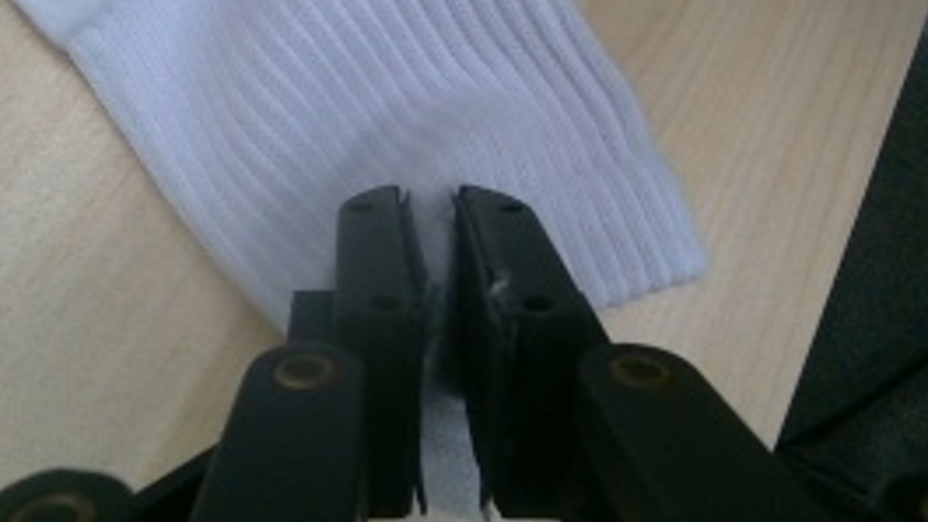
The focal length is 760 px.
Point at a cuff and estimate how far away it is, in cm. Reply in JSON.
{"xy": [386, 29], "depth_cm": 13.6}
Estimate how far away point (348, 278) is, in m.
0.085
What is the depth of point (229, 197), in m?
0.134
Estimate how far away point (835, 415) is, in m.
0.259
